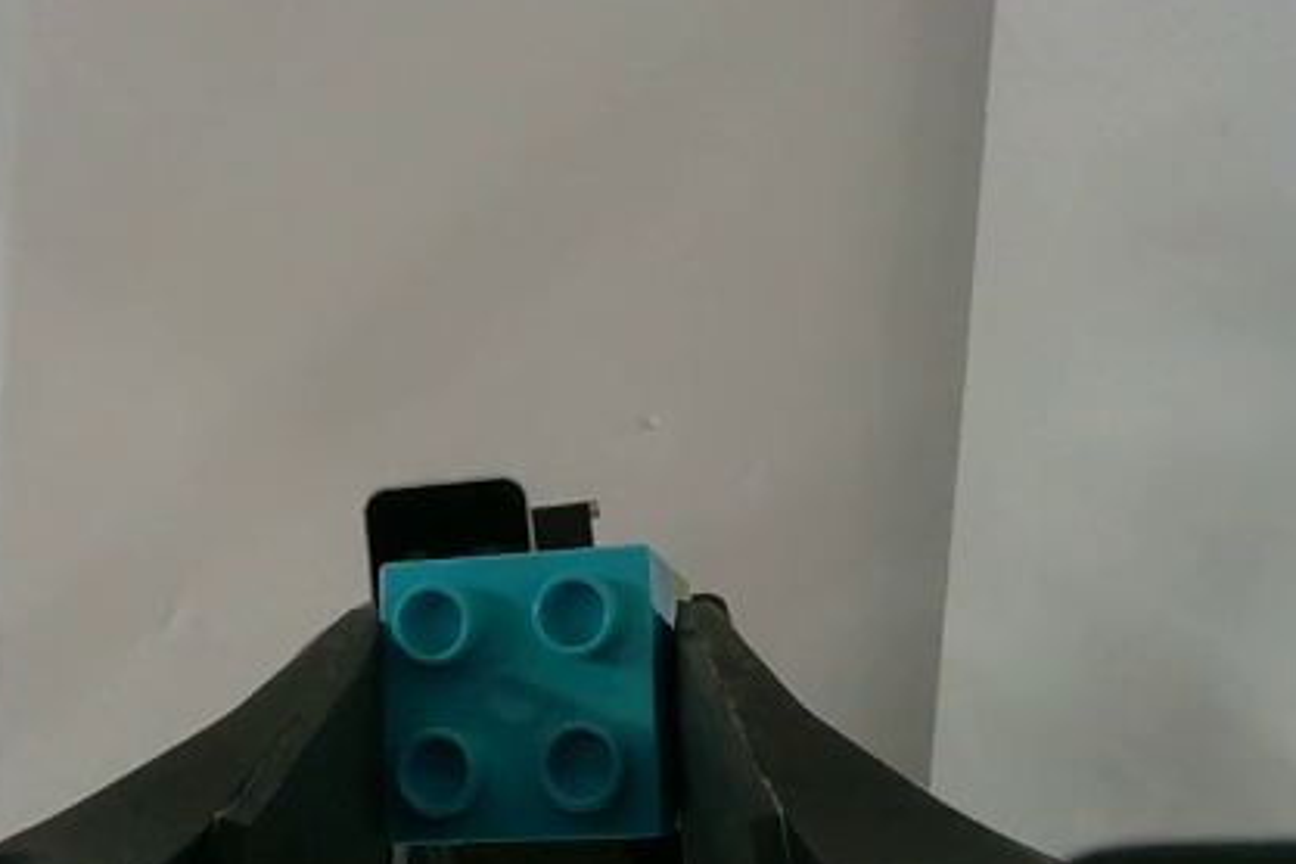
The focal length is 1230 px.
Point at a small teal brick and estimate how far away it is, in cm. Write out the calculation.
Pixel: (523, 669)
Endpoints: (530, 553), (538, 839)
Apparent size = √((538 - 530)² + (839 - 553)²) = 286 px
Real size ≈ 3.0 cm
Depth = focal length × real size / apparent size = 1230 × 3.0 / 286 = 12.9 cm
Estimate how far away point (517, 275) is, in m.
0.714
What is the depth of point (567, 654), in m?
0.129
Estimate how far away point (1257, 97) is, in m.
0.385
